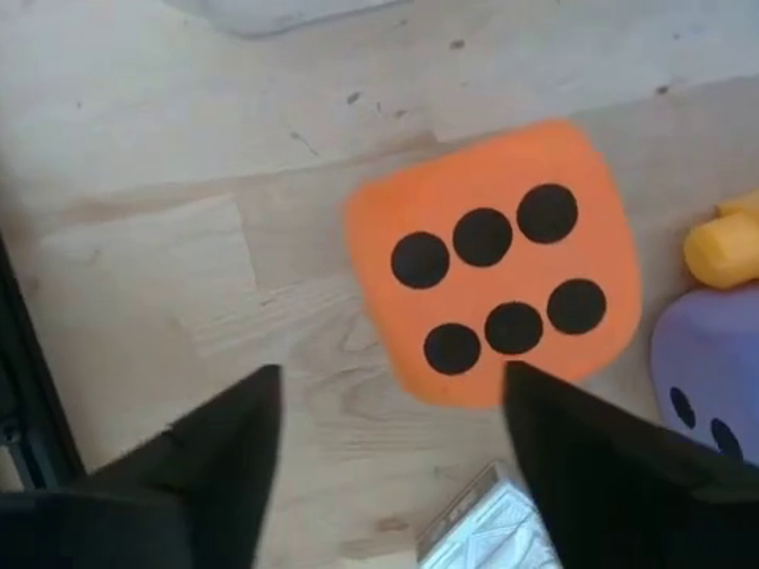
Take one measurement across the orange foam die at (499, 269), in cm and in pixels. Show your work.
Physical size ≈ 7.5 cm
Edges: (370, 313), (628, 227)
Size in the image = √((628 − 370)² + (313 − 227)²) = 272 px
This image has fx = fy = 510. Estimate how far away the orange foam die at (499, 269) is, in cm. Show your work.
Distance from the camera = focal length × physical size ÷ size in the image = 510 × 7.5 ÷ 272 = 14.1 cm
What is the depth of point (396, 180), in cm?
14.9
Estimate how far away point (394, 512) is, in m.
0.263
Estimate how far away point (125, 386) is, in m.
0.265
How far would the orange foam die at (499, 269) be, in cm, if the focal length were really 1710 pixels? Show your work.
Distance from the camera = focal length × physical size ÷ size in the image = 1710 × 7.5 ÷ 272 = 47.2 cm
